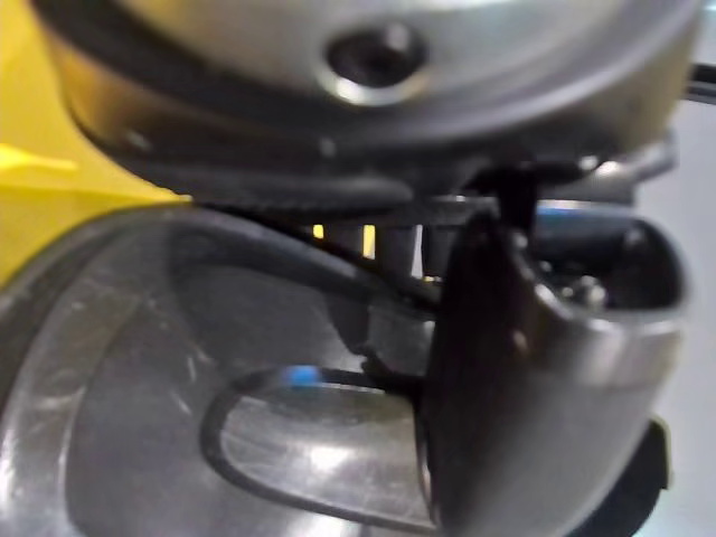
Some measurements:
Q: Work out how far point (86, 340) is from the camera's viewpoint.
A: about 0.09 m
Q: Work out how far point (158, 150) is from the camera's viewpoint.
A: about 0.05 m
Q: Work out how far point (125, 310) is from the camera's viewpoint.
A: about 0.10 m
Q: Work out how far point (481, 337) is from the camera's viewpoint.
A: about 0.05 m
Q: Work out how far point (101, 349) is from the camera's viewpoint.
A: about 0.10 m
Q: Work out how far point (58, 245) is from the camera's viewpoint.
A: about 0.07 m
